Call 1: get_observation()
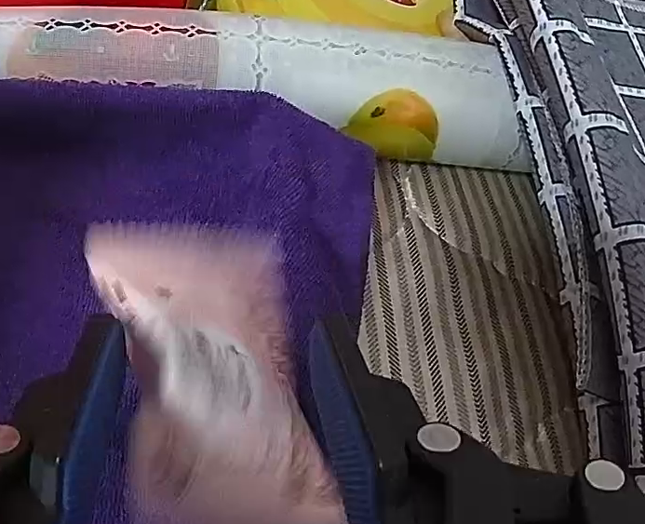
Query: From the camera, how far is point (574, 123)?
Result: 196 millimeters.
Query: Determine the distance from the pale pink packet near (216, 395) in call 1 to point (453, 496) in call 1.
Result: 50 millimeters.
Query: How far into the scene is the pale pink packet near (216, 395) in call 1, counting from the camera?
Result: 103 millimeters.
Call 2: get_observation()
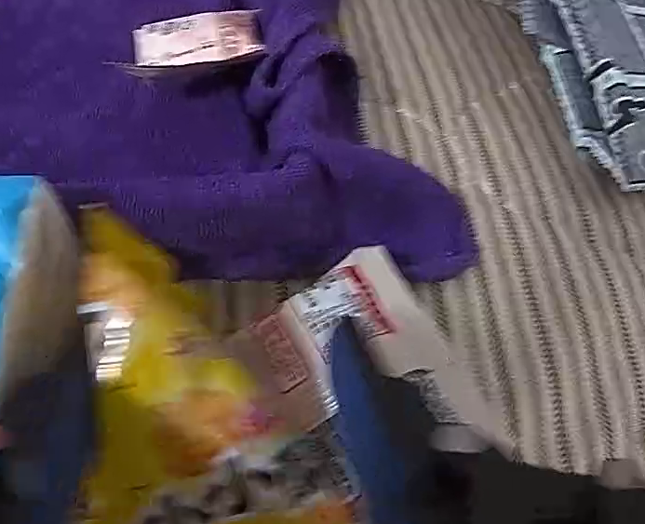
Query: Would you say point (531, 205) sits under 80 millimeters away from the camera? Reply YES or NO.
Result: NO.
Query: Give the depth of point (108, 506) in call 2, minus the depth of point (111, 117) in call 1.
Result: -102 millimeters.
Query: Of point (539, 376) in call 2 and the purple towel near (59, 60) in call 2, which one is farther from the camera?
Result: The purple towel near (59, 60) in call 2.
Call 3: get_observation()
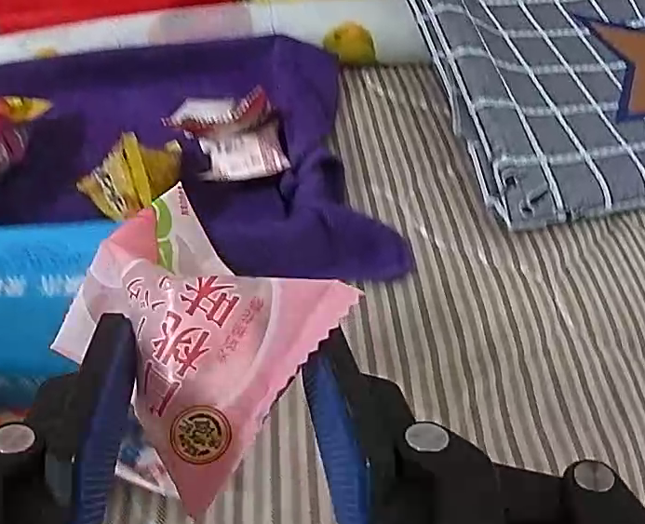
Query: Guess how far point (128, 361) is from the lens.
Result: 109 millimeters.
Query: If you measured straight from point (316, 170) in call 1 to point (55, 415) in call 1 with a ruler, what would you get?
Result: 142 millimeters.
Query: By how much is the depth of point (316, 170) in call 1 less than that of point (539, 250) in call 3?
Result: 129 millimeters.
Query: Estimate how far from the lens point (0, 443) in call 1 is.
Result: 71 millimeters.
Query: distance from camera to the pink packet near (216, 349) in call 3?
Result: 110 millimeters.
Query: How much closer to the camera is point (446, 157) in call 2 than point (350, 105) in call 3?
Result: 216 millimeters.
